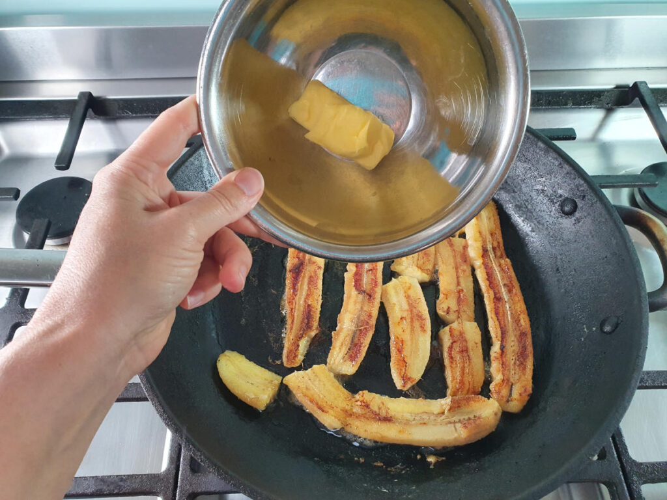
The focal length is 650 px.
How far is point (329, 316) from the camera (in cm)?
49.1
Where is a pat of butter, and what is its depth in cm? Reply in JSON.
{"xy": [341, 125], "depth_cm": 37.8}
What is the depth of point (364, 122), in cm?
38.0
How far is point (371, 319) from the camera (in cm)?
47.1
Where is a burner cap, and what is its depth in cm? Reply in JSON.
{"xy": [55, 205], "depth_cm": 50.3}
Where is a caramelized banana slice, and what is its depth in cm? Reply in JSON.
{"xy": [394, 413], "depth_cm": 43.0}
